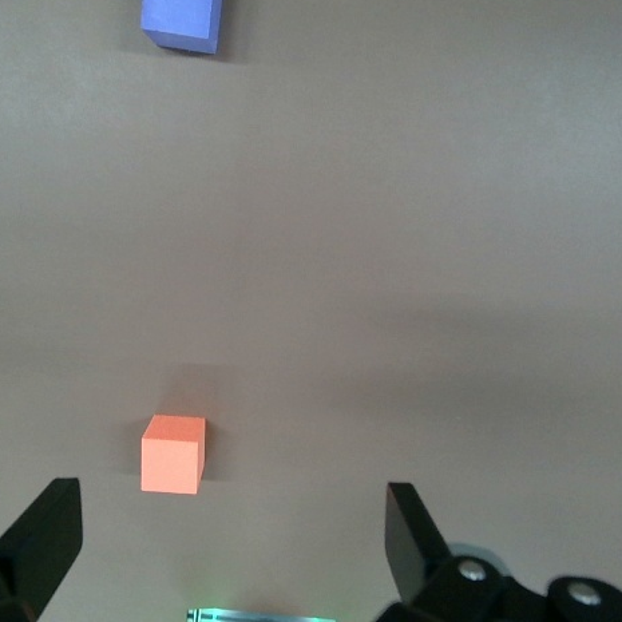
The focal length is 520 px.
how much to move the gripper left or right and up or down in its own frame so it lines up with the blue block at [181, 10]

You'd move 6.4 cm left and 27.6 cm up.

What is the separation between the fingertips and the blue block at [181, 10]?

It's 42.0 cm.

